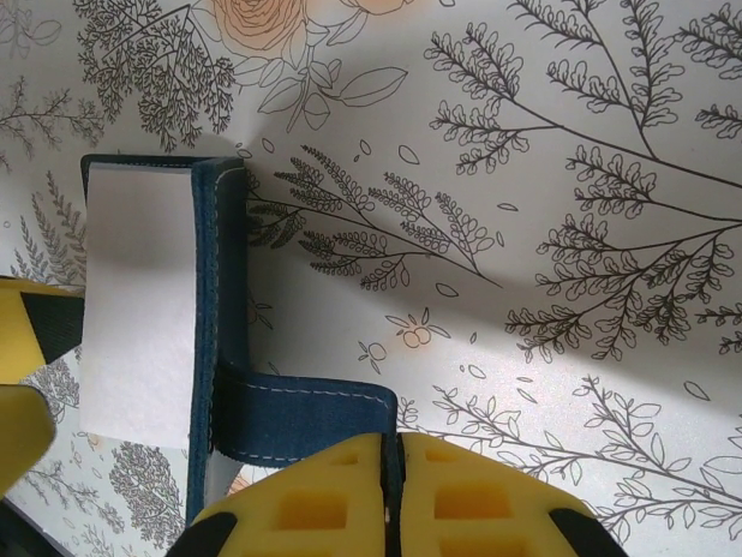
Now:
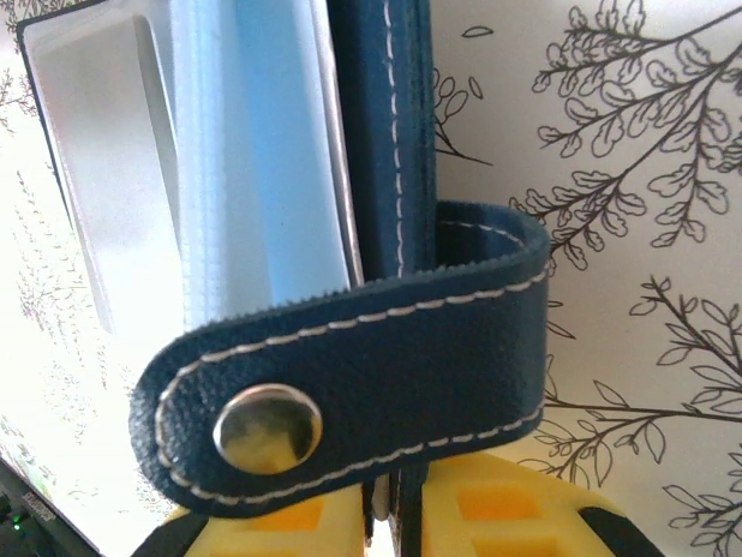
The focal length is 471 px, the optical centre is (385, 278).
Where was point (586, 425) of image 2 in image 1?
[534, 458]
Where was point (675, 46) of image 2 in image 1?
[620, 253]
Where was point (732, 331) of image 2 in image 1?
[628, 413]
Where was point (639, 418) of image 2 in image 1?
[568, 457]
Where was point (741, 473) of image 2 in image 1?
[621, 495]
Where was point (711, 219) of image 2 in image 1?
[626, 349]
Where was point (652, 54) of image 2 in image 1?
[608, 253]
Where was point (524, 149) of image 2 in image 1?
[524, 283]
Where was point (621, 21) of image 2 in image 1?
[594, 230]
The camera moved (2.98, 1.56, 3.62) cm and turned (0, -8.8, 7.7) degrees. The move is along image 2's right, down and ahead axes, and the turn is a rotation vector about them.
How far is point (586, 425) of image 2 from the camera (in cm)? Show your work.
In image 1: (534, 458)
Lens distortion: small
Without the rotation = (534, 458) rotated by (0, 8.8, -7.7) degrees = (643, 442)
Shift in x = 643 - 586 = 57 px
Pixels from centre = 643 - 385 = 258 px
Depth = (focal length × move right - pixels from centre × move ahead) / shift = (471 × 2.98 - 258 × 3.62) / 57 = (1403.58 - 933.96) / 57 = 469.62 / 57 = 8.2 cm
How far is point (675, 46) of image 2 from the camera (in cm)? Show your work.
In image 1: (620, 253)
Lens distortion: small
Without the rotation = (620, 253) rotated by (0, 8.8, -7.7) degrees = (712, 211)
Shift in y = 211 - 46 = 165 px
Pixels from centre = 211 - 278 = -67 px
Depth = (focal length × move down - pixels from centre × move ahead) / shift = (471 × 1.56 - (-67) × 3.62) / 165 = (734.76 - (-242.54)) / 165 = 977.3 / 165 = 5.9 cm
